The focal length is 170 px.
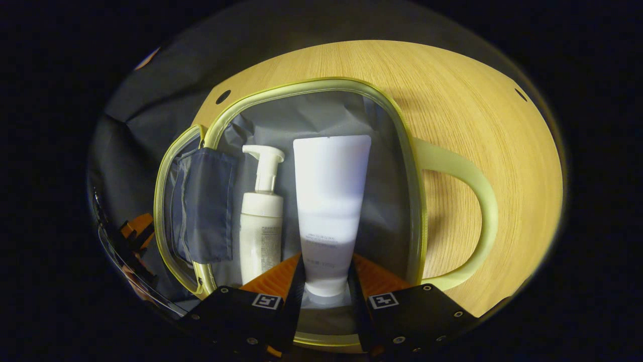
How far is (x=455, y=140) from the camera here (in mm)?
192

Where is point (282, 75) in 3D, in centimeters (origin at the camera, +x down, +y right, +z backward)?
(-32.8, -10.6, -32.0)

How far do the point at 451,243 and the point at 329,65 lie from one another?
0.472 m

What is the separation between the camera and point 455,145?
0.191 meters

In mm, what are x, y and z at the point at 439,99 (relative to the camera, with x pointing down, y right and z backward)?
(-188, 226, -205)

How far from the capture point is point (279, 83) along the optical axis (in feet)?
1.038

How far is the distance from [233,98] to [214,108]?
0.303ft

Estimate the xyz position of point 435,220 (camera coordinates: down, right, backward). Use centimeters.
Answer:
(5.5, 15.6, -17.7)

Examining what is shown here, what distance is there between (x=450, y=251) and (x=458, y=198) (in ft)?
0.287

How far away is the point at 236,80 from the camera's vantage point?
1.265 ft

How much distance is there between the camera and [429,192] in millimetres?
188

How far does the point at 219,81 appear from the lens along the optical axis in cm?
38.8

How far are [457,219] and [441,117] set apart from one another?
0.197 m

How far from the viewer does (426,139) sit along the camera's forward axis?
8.15 inches

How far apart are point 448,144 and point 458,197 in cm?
9.9

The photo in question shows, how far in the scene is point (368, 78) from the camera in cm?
25.1

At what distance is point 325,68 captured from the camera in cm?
28.5
